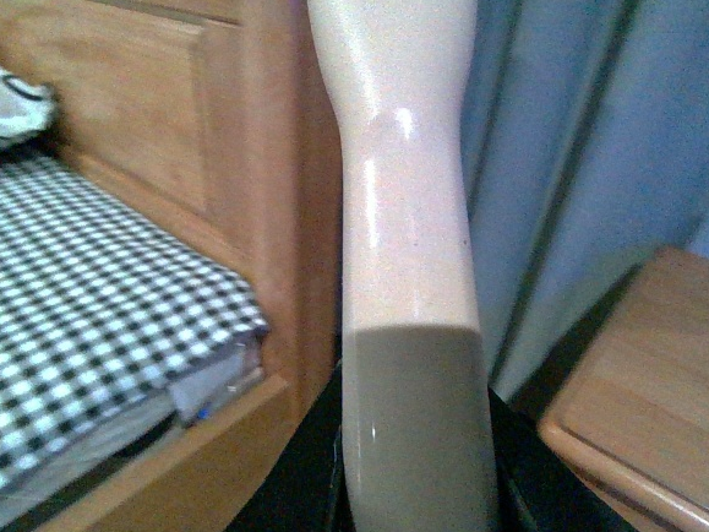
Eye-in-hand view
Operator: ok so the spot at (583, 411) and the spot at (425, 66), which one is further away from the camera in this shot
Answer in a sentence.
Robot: The spot at (583, 411) is the more distant one.
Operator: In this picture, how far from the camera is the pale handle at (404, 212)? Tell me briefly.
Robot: Depth: 8.2 centimeters.
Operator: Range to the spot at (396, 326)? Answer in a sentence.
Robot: I'd say 7.4 centimeters.
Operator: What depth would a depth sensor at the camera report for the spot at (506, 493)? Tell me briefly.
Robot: 6.8 centimeters from the camera.
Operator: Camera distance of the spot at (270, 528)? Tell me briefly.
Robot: Approximately 5.9 centimeters.
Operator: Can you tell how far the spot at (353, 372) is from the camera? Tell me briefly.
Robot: 7.6 centimeters from the camera.
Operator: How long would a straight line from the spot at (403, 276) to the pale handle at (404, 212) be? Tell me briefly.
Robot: Roughly 1.2 centimeters in a straight line.
